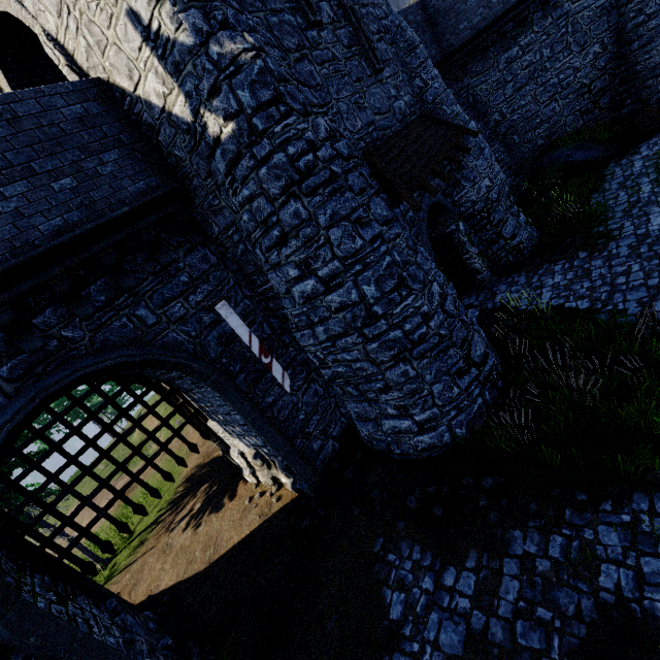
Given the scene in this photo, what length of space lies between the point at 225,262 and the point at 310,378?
4214mm

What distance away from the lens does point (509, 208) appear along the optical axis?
1334cm

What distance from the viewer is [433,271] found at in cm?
767

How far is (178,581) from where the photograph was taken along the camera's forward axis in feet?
34.2

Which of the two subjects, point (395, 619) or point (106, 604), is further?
point (106, 604)

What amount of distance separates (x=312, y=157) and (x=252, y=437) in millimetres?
7754

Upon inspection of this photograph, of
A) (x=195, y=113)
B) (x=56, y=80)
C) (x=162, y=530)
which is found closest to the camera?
(x=195, y=113)

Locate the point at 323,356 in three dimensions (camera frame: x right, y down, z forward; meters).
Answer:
(-0.17, 0.67, 8.38)

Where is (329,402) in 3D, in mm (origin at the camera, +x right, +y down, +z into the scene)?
(-16, 2320, 10531)

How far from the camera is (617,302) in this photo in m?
8.52

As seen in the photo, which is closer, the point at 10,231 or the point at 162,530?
the point at 10,231

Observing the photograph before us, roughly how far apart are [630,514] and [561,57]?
68.5ft

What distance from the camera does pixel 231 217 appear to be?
7.91m

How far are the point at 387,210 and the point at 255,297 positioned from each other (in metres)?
4.32

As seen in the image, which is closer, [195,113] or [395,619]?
[395,619]

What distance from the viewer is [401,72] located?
1097 cm

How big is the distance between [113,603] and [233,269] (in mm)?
9285

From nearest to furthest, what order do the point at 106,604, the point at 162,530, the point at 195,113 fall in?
the point at 195,113 → the point at 106,604 → the point at 162,530

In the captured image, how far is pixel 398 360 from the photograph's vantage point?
7414 mm

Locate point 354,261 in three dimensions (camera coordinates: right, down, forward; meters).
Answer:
(0.49, -1.40, 6.72)

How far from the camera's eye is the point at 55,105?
21.1ft

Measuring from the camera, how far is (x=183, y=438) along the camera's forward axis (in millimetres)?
10070

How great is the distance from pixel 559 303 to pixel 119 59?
40.4 ft
